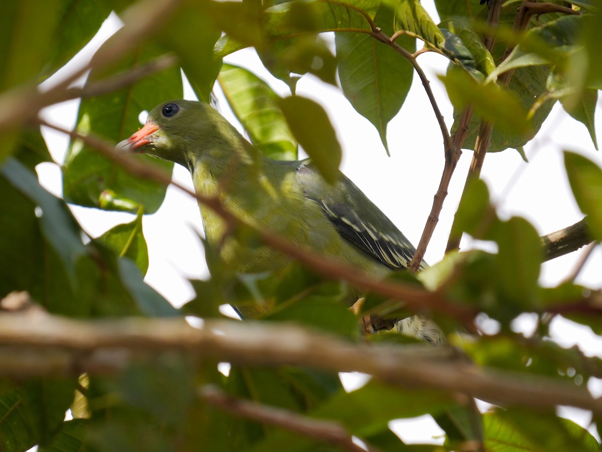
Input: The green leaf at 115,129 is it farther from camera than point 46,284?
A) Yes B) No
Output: A
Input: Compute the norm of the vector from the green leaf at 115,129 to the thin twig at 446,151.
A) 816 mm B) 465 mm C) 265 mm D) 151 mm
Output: C
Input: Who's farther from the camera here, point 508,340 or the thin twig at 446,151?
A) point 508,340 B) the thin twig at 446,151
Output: B
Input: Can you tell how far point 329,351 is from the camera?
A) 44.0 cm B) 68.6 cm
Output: A
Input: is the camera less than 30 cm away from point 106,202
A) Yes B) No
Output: B
